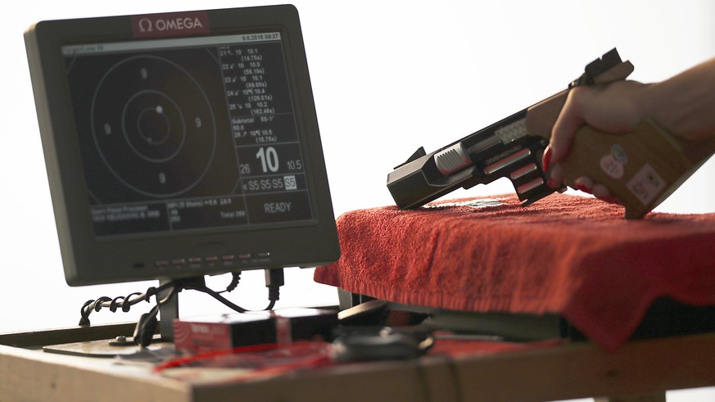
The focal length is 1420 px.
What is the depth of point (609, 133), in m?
1.435
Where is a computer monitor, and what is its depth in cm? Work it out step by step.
Position in the image: (182, 145)
Edges: (29, 66), (334, 221)
Size in the image = √((334 − 29)² + (221 − 66)²) = 342 px
True size ≈ 35.6 cm
Depth = focal length × true size / size in the image = 1420 × 35.6 / 342 = 147.8 cm
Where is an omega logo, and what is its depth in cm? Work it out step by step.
Position in the image: (170, 24)
Edges: (132, 26), (208, 22)
Size in the image = √((208 − 132)² + (26 − 22)²) = 76 px
True size ≈ 8.1 cm
Depth = focal length × true size / size in the image = 1420 × 8.1 / 76 = 151.3 cm
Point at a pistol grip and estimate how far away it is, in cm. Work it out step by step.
Position in the image: (635, 163)
Edges: (559, 163), (702, 163)
Size in the image = 702 − 559 = 143 px
True size ≈ 14.4 cm
Depth = focal length × true size / size in the image = 1420 × 14.4 / 143 = 143.0 cm
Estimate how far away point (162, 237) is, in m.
1.445
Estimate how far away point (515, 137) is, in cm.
156.9
